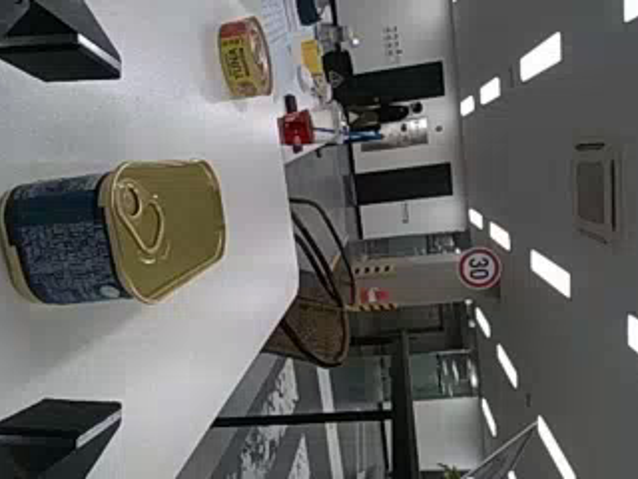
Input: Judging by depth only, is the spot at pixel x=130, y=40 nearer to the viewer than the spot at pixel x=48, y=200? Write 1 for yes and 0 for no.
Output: 0
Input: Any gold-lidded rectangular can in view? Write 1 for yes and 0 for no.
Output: 1
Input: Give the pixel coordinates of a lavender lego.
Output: This image doesn't seem to have a lavender lego in it.
